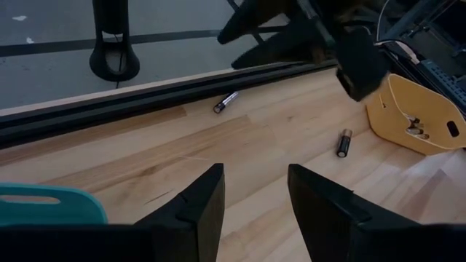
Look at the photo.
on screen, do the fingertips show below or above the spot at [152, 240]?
above

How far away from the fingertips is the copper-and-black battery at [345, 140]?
27.5 centimeters

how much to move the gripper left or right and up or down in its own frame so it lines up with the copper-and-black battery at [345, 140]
right by 14.9 centimeters, down by 7.1 centimeters

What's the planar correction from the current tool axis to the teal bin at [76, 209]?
left by 12.1 centimeters, down by 5.2 centimeters

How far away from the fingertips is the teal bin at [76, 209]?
13.7 centimeters

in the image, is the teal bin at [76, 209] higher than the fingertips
no

